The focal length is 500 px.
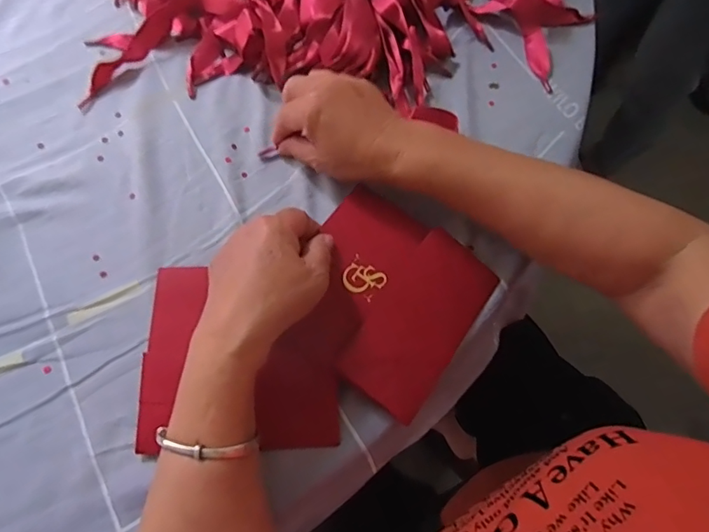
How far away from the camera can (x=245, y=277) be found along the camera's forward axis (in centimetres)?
31.2

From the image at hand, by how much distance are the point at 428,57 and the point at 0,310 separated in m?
0.43

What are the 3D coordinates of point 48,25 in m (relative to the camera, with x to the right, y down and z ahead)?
(-0.316, -0.248, 0.525)

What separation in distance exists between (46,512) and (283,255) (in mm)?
236

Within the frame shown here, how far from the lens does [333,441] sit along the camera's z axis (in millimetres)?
351

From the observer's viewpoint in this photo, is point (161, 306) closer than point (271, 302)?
No

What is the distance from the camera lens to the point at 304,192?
0.43m

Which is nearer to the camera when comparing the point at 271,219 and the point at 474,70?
the point at 271,219

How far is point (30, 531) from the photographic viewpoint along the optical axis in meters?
0.33

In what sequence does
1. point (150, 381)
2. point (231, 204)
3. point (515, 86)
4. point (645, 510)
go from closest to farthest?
1. point (645, 510)
2. point (150, 381)
3. point (231, 204)
4. point (515, 86)

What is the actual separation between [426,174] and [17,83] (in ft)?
1.36

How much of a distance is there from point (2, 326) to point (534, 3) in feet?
1.82

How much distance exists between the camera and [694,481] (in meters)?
0.24

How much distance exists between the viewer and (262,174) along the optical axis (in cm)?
44.2

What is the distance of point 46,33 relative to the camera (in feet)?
1.71

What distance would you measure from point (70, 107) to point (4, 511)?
344 mm

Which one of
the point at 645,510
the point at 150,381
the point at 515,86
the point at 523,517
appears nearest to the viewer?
the point at 645,510

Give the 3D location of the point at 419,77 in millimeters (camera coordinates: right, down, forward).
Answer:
(60, -175, 461)

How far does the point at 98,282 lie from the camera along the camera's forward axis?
0.41 metres

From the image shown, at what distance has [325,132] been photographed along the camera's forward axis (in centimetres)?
37.7

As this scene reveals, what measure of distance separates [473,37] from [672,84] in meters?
0.77

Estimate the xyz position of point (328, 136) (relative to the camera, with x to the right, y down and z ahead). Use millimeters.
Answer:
(-19, -98, 377)
